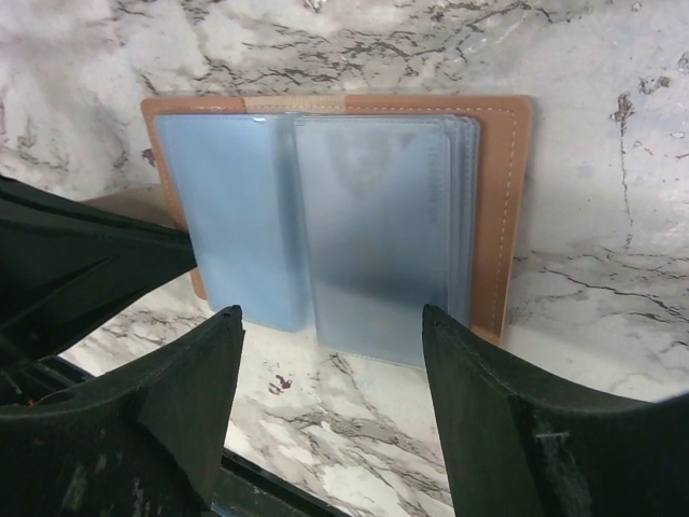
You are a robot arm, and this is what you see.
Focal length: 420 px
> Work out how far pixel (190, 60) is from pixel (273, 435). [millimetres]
213
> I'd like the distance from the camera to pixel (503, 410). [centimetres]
7.0
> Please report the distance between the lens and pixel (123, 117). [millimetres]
202
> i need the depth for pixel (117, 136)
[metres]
0.209
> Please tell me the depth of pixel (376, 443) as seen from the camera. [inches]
8.6
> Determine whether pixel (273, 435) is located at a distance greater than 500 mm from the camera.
No.
